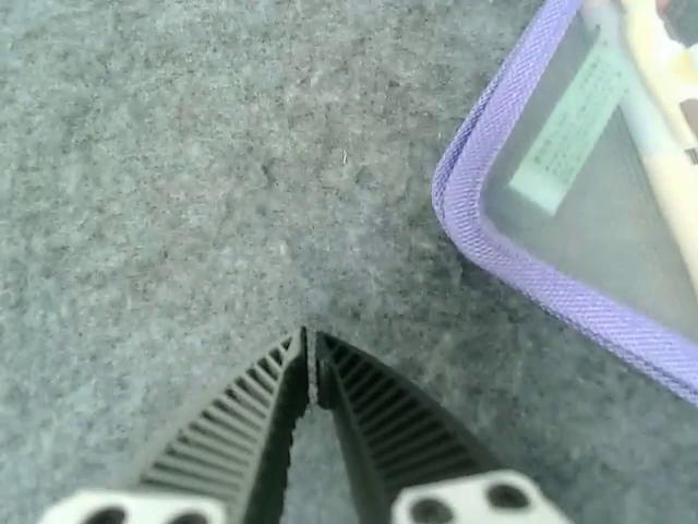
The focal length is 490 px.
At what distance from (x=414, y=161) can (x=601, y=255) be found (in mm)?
68

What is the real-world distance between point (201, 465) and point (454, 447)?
0.04m

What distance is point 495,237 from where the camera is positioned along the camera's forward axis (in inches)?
6.14

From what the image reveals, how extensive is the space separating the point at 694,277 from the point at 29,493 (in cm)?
21.2

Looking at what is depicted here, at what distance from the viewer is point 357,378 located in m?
0.11

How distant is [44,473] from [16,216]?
0.277 ft

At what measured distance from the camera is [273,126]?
6.90 inches

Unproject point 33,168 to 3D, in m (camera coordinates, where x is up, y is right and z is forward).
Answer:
(0.033, -0.110, 0.174)

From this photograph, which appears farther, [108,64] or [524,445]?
[108,64]

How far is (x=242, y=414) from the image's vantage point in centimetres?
9.6

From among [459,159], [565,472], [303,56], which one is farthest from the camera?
[303,56]

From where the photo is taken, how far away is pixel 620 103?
0.17 metres

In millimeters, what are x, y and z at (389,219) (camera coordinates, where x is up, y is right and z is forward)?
(14, 14, 164)

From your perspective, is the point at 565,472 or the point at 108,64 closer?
the point at 565,472

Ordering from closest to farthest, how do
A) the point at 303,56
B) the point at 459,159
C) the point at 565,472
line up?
1. the point at 565,472
2. the point at 459,159
3. the point at 303,56

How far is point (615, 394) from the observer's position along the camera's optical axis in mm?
146

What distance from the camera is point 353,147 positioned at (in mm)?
172

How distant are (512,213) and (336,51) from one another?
3.43 inches

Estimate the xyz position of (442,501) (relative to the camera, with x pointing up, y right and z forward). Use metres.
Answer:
(-0.034, 0.014, 0.071)

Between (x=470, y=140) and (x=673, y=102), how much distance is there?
0.07m

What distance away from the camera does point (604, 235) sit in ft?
0.53

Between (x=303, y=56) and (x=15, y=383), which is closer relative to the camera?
(x=15, y=383)

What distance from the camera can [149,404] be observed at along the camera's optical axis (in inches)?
5.92
